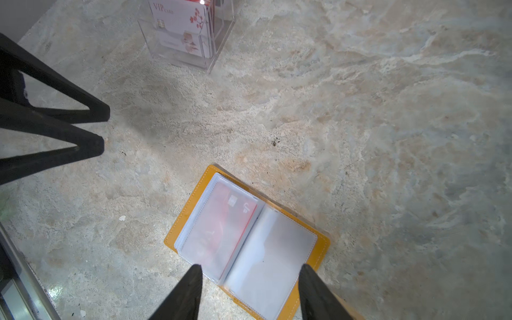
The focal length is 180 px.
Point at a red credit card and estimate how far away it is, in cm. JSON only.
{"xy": [221, 221], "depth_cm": 20.2}
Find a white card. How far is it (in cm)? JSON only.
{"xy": [180, 27], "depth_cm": 24.5}
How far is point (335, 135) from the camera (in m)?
0.215
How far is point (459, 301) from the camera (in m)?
0.166
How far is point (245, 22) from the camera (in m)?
0.271
